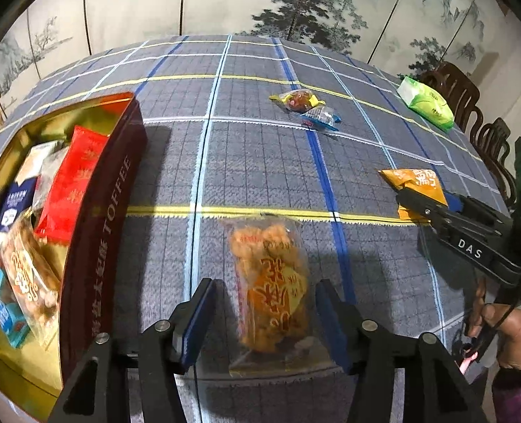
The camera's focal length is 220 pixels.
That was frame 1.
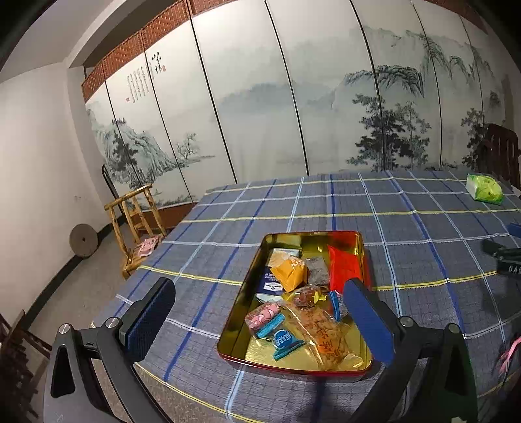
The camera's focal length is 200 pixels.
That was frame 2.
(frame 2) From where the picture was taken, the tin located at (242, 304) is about 26.8 cm away.
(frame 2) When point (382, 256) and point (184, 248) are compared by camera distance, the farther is point (184, 248).
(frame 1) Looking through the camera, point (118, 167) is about 12.2 cm away.
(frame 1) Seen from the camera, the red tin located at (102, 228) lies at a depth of 10.2 cm.
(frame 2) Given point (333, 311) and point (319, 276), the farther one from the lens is point (319, 276).
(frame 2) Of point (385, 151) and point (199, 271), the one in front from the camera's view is point (199, 271).
